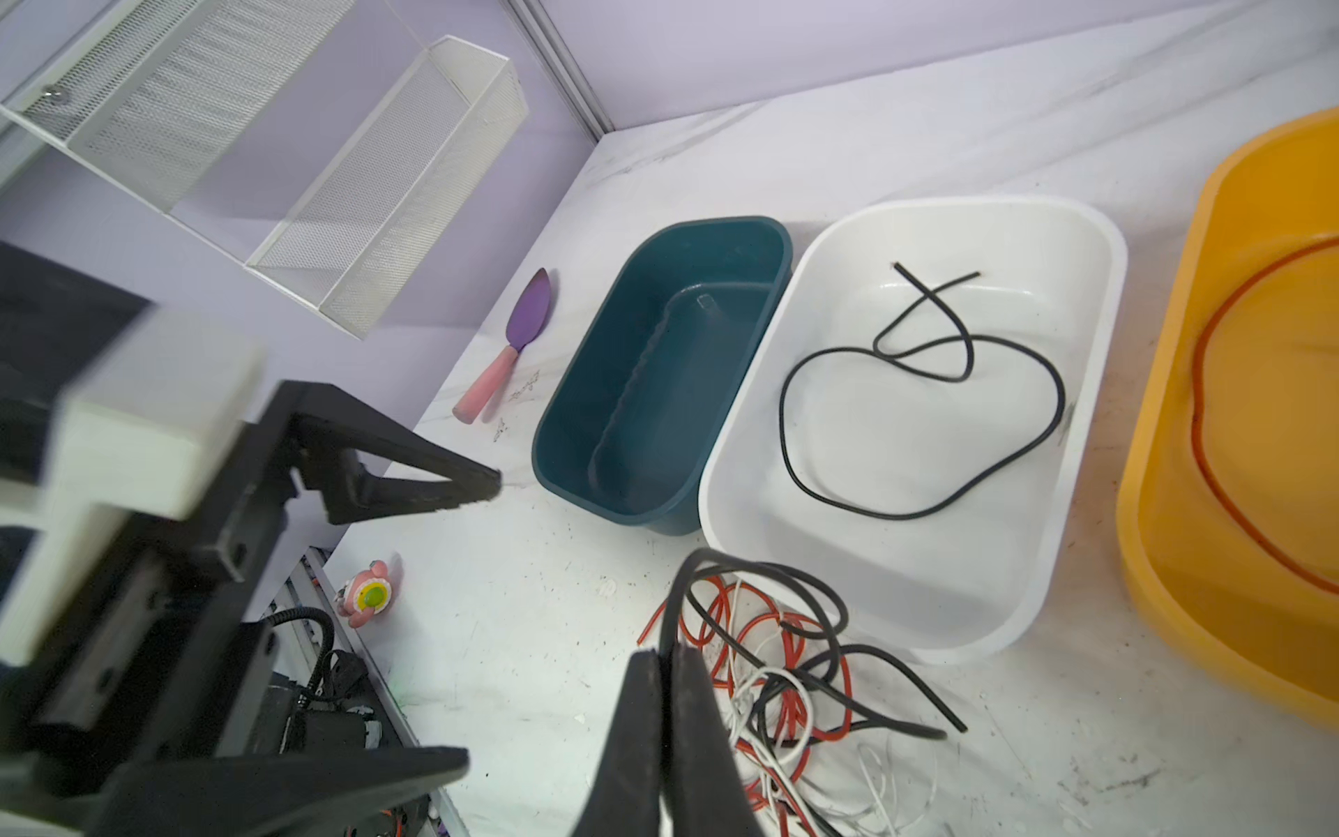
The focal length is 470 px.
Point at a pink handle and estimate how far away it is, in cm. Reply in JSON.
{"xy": [476, 396], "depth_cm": 52.6}
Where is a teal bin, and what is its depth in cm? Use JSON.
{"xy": [634, 416], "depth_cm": 42.1}
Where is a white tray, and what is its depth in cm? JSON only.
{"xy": [941, 582], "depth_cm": 25.0}
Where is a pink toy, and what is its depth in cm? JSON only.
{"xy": [365, 597], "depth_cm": 45.5}
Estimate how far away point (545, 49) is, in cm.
68.7
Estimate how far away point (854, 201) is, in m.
0.412
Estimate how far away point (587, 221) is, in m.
0.646
